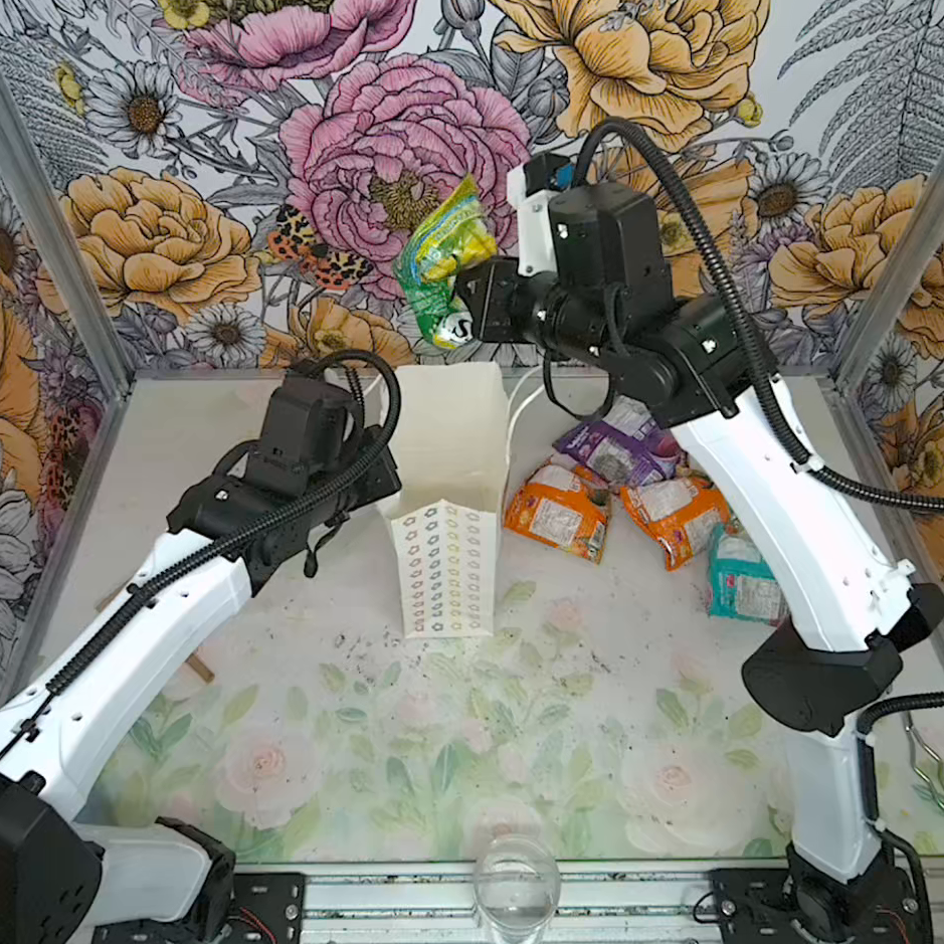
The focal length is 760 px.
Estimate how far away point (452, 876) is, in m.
0.789
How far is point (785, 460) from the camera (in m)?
0.478
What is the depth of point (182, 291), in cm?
115.6
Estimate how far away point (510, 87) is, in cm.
92.8
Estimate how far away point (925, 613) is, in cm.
49.4
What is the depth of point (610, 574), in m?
1.007
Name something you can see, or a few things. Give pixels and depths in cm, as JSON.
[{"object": "clear plastic cup", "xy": [518, 881], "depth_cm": 78.6}]
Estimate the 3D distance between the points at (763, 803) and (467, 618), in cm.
37.7
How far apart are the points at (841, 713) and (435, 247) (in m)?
0.455
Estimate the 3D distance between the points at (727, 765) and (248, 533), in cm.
62.9
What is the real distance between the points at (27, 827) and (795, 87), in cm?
104.3
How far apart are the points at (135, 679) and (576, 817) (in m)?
0.544
